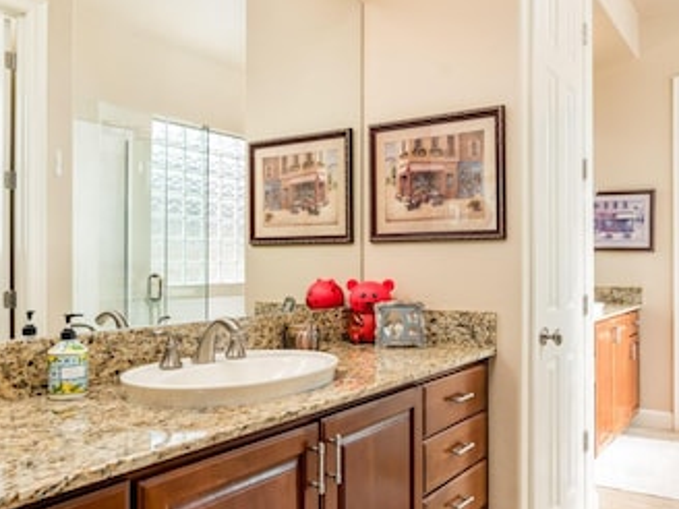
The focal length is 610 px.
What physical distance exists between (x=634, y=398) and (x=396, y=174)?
2900 mm

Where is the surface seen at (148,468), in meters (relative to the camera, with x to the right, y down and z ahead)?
(-0.30, 0.34, 0.97)

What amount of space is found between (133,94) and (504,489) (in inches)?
65.9

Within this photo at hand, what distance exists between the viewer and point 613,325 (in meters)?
3.62

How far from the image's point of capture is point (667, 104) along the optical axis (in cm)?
426

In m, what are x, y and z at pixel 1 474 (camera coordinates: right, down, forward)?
(-0.46, 0.30, 0.85)

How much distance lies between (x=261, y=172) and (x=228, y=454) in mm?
1250

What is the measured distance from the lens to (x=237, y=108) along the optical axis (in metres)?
2.07

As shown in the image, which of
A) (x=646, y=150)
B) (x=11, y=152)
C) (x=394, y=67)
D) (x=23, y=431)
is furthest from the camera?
(x=646, y=150)

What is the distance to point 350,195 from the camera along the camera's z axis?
2406 mm

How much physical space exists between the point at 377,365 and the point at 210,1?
47.9 inches

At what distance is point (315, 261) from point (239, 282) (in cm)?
36

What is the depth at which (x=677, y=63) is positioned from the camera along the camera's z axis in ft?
13.9

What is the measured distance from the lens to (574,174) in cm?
253

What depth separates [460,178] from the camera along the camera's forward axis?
2.16m

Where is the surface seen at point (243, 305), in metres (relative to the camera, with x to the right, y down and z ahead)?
(-0.31, 0.17, 2.06)

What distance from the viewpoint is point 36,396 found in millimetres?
1382

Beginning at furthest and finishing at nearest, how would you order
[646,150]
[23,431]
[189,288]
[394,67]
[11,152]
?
[646,150] > [394,67] > [189,288] > [11,152] > [23,431]

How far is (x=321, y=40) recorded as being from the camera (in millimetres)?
2355

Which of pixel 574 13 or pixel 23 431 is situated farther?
pixel 574 13

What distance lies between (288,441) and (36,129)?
0.93 m

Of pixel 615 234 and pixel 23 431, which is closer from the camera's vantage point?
pixel 23 431

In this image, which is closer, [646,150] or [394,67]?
[394,67]
